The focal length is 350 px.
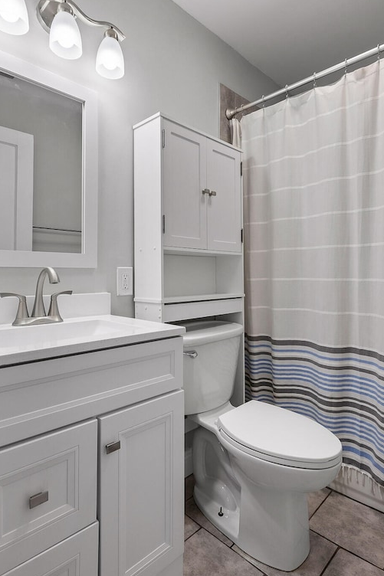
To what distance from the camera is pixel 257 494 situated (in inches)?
52.9

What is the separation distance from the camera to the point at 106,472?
0.94 meters

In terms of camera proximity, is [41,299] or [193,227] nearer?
[41,299]

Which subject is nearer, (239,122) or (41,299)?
(41,299)

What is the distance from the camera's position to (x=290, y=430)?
1.35 metres

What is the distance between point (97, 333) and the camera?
129cm

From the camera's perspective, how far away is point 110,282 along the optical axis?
1.51 m

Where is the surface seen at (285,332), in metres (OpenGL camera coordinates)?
(0.48, -0.22, -1.84)

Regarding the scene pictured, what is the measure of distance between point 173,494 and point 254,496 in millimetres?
395

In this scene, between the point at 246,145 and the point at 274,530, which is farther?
the point at 246,145

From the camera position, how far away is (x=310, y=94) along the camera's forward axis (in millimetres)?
1716

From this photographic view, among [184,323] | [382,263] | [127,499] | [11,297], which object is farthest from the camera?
[184,323]

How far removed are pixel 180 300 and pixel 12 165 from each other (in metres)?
0.82

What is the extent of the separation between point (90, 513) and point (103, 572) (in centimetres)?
17

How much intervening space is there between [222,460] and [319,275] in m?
0.95

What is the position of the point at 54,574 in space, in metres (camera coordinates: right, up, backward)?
(-0.32, -0.66, -0.86)

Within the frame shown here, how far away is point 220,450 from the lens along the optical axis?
1559 millimetres

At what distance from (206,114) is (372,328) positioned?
4.59 ft

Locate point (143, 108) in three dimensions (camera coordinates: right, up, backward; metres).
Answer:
(-0.22, 0.84, -1.61)

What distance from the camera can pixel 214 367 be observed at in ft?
5.35

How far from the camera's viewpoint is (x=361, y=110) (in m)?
1.55

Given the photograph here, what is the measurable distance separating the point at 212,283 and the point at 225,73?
1.24 m

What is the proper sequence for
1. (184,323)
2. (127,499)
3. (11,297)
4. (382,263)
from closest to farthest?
(127,499), (11,297), (382,263), (184,323)
